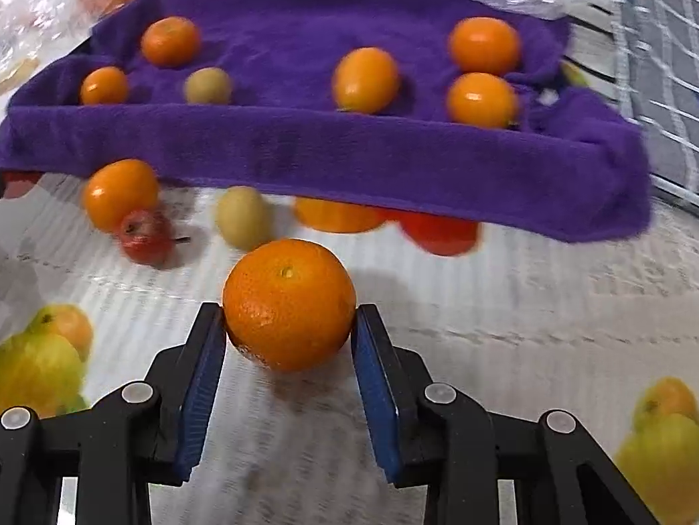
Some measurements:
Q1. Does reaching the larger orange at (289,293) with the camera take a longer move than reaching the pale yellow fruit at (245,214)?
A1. no

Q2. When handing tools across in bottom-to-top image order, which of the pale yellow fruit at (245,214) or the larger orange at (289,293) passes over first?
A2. the larger orange

